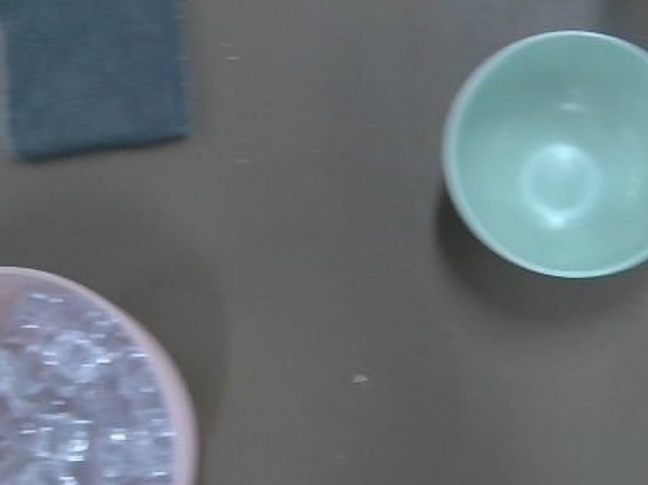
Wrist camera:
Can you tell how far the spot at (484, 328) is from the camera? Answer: 442 millimetres
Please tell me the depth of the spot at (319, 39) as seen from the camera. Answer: 491 millimetres
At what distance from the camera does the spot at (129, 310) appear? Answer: 492 millimetres
